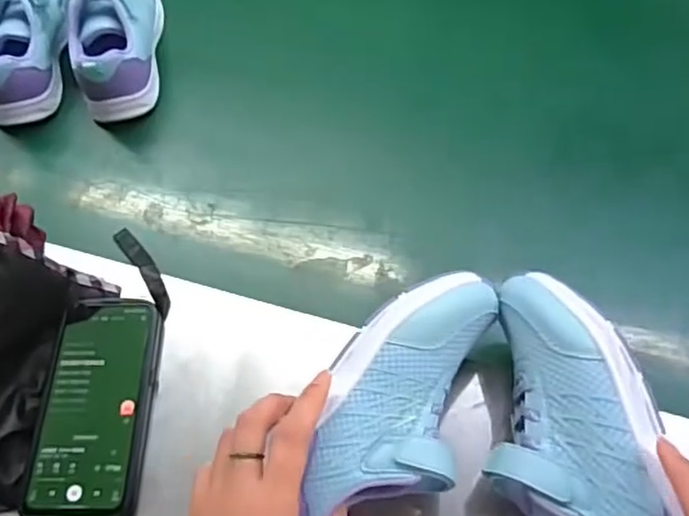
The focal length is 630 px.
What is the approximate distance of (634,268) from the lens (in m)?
0.53

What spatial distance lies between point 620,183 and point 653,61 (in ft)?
0.56

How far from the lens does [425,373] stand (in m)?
0.40

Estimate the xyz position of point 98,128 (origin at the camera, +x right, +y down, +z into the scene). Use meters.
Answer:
(-0.256, -0.134, 0.635)

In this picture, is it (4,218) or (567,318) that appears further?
(4,218)

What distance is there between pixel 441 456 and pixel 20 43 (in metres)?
0.57

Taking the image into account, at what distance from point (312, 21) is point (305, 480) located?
52.4 centimetres

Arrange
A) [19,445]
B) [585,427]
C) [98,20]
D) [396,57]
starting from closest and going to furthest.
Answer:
[585,427] → [19,445] → [98,20] → [396,57]

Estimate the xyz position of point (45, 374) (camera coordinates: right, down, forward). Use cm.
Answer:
(-22.6, 8.8, 47.1)

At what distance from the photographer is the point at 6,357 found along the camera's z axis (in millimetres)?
449

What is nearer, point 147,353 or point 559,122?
point 147,353

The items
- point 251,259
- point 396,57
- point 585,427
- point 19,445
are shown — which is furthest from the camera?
point 396,57

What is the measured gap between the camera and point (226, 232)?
22.00 inches

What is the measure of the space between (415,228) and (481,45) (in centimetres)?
24.7

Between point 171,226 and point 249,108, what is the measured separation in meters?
0.16

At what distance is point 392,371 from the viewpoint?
39.3cm

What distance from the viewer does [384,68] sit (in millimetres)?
665

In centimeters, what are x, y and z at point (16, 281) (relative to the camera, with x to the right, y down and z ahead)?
(-23.7, 1.7, 44.5)

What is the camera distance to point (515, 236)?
0.55 m

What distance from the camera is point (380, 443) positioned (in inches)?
15.02

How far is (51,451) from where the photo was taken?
439 mm

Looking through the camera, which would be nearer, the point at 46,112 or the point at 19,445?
the point at 19,445

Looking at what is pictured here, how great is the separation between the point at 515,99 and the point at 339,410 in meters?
0.40
